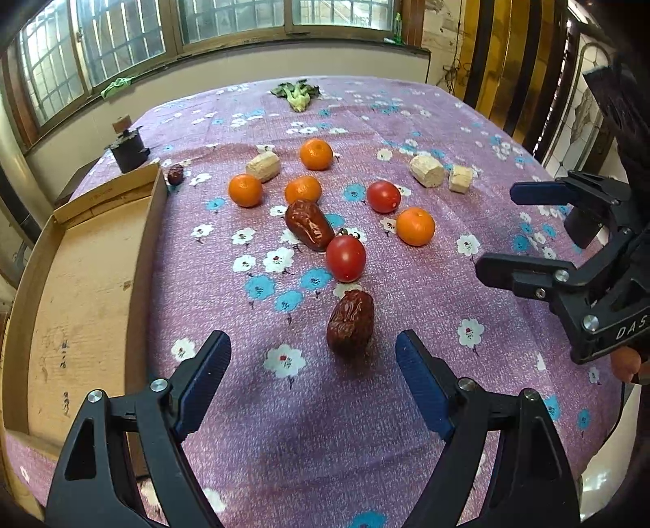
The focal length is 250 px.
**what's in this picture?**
a table with scattered food and a cardboard box on it, with black robot grippers reaching in from the edges.

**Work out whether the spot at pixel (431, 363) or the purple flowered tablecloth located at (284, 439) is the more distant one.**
the purple flowered tablecloth located at (284, 439)

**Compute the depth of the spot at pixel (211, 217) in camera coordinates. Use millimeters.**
227 mm

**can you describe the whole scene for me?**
a round table is covered with a purple cloth printed with white and blue flowers, and small orange fruits, red tomatoes, wrinkled brown date-like items, pale chunks and a leafy green piece are spread over it. an open, shallow cardboard box sits on the left side. black gripper jaws show at the bottom, another black robot gripper comes in from the right, and there are windows behind the table.

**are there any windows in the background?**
yes, along the back wall

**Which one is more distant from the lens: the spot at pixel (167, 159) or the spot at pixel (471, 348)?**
the spot at pixel (167, 159)

